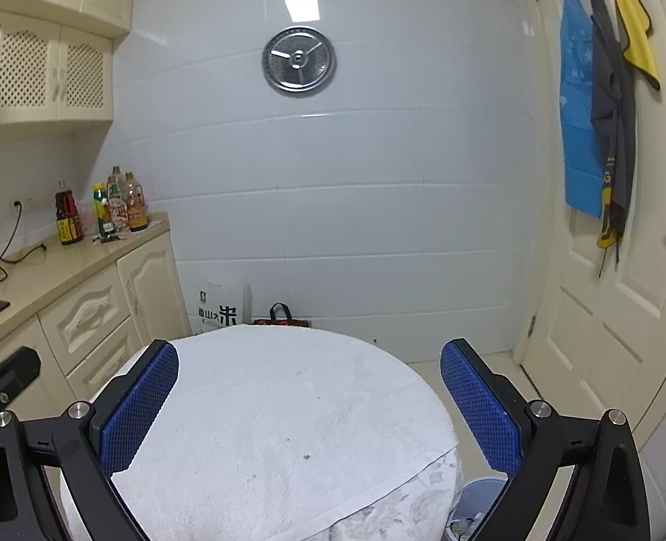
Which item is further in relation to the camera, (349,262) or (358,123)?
(349,262)

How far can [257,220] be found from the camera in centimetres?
124.9

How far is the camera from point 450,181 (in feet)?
3.897

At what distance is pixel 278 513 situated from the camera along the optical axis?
0.874 ft

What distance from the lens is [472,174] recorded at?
1.174 m

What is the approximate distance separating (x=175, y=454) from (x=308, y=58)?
4.115 feet

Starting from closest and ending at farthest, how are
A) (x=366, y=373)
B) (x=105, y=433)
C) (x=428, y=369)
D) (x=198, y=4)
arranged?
(x=105, y=433), (x=366, y=373), (x=198, y=4), (x=428, y=369)

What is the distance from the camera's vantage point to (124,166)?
1147mm

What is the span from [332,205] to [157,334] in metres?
0.890

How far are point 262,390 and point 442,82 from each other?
48.15 inches

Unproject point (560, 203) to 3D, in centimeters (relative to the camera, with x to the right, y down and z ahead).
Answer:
(95.8, -25.5, 104.9)

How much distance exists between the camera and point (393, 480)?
11.92 inches

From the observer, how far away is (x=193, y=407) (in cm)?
41.0

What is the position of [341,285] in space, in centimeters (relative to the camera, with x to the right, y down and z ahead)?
(3.6, 6.4, 135.8)

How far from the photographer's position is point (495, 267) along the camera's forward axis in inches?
52.24

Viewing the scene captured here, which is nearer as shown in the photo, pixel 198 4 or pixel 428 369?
pixel 198 4

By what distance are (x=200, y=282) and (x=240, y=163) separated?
20.86 inches
